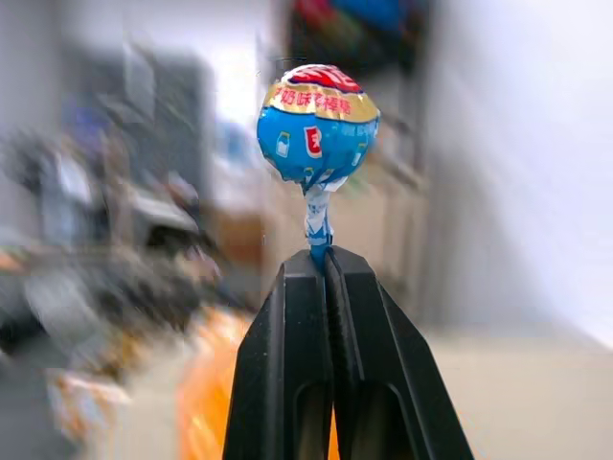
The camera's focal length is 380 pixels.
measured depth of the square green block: Not in this picture.
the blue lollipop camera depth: 0.09 metres.
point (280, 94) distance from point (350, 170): 0.03 metres.
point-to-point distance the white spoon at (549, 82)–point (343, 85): No white spoon visible.
